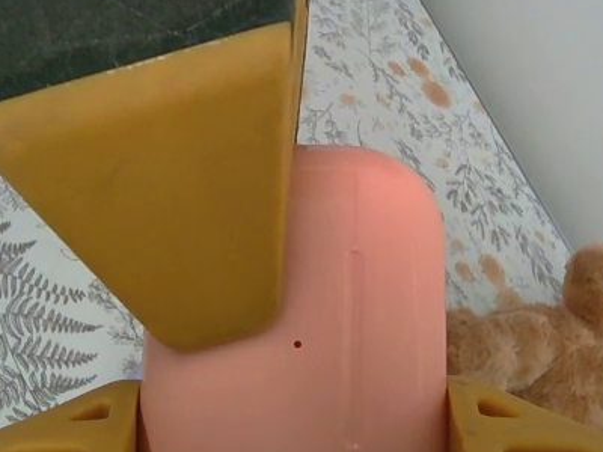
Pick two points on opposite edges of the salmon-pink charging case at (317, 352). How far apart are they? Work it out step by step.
Real size ≈ 4.2 cm
Endpoints: (144, 349), (444, 355)
Apparent size = √((444 - 144)² + (355 - 349)²) = 300 px
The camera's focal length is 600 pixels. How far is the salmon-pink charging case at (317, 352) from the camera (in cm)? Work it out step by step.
Depth = focal length · real size / apparent size = 600 · 4.2 / 300 = 8.4 cm
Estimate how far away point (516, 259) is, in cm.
58.1
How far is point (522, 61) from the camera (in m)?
0.730
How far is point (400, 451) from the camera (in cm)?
7.8
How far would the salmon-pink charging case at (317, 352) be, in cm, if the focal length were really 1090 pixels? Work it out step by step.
Depth = focal length · real size / apparent size = 1090 · 4.2 / 300 = 15.3 cm
